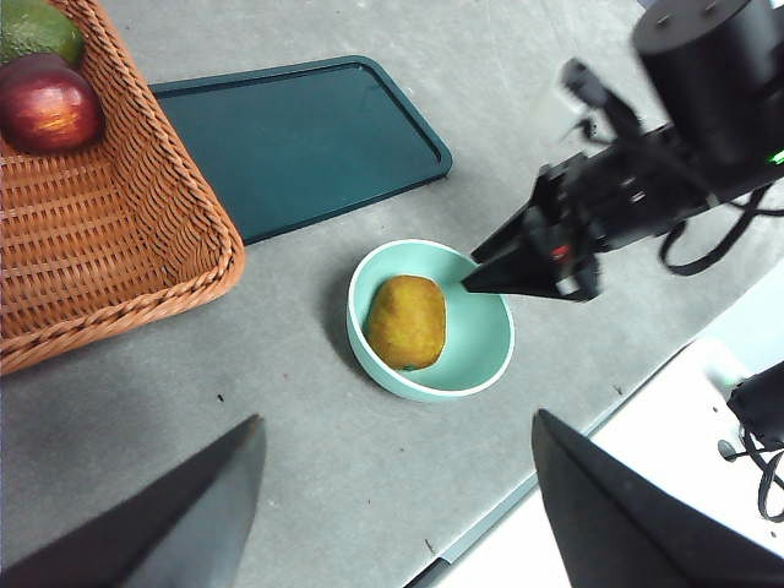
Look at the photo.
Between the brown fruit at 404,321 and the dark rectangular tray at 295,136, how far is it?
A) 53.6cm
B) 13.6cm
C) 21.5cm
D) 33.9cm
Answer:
C
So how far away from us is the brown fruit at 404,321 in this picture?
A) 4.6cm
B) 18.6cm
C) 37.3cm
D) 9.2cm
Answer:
C
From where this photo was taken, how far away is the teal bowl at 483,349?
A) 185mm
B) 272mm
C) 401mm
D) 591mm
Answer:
C
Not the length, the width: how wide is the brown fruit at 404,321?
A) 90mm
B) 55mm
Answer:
B
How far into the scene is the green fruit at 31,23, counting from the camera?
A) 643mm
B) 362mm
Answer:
B
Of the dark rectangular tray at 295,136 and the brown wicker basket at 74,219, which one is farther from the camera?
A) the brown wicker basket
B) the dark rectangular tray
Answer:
B
